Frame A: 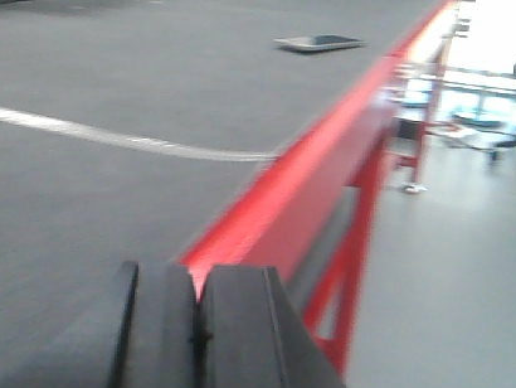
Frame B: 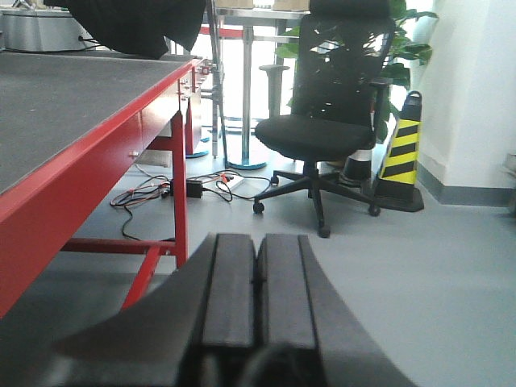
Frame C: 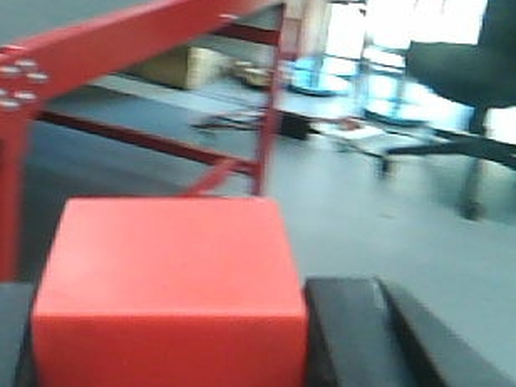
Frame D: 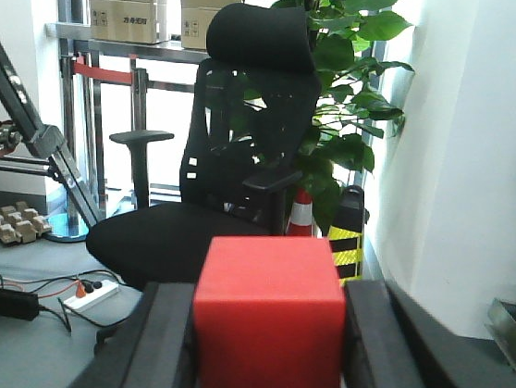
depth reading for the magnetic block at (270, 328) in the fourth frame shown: 9.0cm
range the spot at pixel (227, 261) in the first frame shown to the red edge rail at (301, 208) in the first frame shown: 17.3cm
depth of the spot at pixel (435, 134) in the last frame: 148.7cm
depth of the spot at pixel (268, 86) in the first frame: 82.0cm
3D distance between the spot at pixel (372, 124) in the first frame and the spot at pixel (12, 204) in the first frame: 56.7cm
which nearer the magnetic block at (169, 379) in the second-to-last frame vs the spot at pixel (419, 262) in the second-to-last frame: the magnetic block at (169, 379) in the second-to-last frame
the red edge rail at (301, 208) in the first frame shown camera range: 55.9cm
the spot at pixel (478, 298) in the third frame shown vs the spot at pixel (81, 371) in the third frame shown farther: the spot at pixel (478, 298) in the third frame shown
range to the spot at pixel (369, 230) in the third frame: 268.9cm
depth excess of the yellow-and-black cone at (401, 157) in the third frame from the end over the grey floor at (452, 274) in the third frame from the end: 51.9cm
